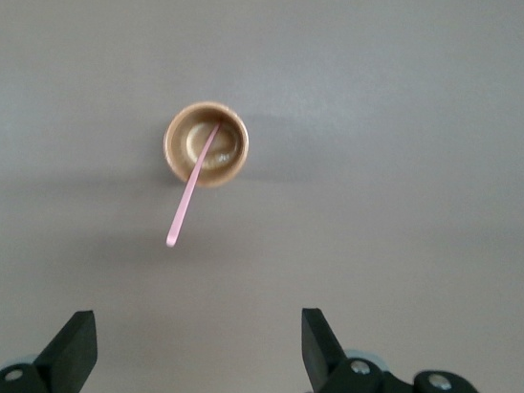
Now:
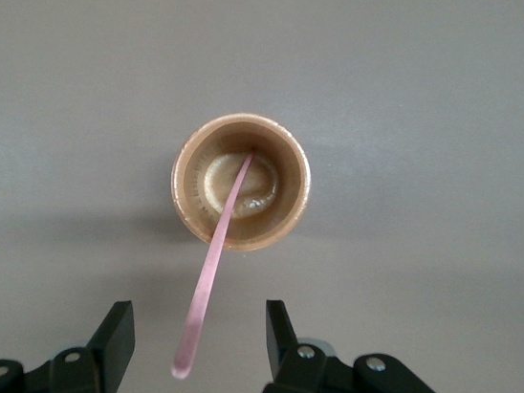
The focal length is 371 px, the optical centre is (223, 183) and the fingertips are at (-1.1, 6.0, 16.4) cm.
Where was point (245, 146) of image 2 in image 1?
[215, 118]
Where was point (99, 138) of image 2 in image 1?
[106, 111]
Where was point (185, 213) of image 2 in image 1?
[173, 165]
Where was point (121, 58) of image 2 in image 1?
[120, 49]
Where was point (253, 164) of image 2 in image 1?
[220, 131]
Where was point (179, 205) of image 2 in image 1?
[168, 160]
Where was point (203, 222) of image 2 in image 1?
[184, 170]
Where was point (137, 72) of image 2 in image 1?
[133, 60]
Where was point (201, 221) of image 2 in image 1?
[183, 170]
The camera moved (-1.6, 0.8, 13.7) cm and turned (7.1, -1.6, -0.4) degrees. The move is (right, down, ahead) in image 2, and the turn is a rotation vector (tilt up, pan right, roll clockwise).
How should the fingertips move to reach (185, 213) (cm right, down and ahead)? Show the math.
In image 1: (173, 165)
Lens distortion: small
With the camera's turn undone = (173, 165) rotated by (-7.1, 1.6, 0.4) degrees = (183, 211)
Shift in x = 183 - 185 = -2 px, too small to triangulate
Estimated depth ≈ 22.3 cm
Right of the camera = (x - centre x) · depth / focal length = (185 - 223) · 22.3 / 371 = -2.3 cm
Down from the camera = (y - centre y) · depth / focal length = (213 - 183) · 22.3 / 371 = 1.8 cm
Offset = (right, down, depth) - fingertips = (-2.3, 1.8, 22.3) - (-1.1, 6.0, 16.4) = (-1.2, -4.2, 5.9) cm
Is that point where the fingertips would close? no
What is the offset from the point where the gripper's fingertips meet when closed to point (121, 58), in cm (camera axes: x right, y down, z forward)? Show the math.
In image 1: (120, 49)
Lens distortion: small
With the camera's turn undone = (120, 49) rotated by (-7.1, 1.6, 0.4) degrees = (135, 99)
Shift in y = 99 - 58 = 41 px
Pixels from centre = 99 - 183 = -84 px
Depth = (focal length · move down - pixels from centre · move ahead) / shift = (371 · 0.8 - (-84) · 13.7) / 41 = (296.8 - (-1150.8)) / 41 = 1447.6 / 41 = 35.3 cm
Right of the camera = (x - centre x) · depth / focal length = (121 - 223) · 35.3 / 371 = -9.7 cm
Down from the camera = (y - centre y) · depth / focal length = (58 - 183) · 35.3 / 371 = -11.9 cm
Offset = (right, down, depth) - fingertips = (-9.7, -11.9, 35.3) - (-1.1, 6.0, 16.4) = (-8.6, -17.9, 18.9) cm
Is that point where the fingertips would close? no
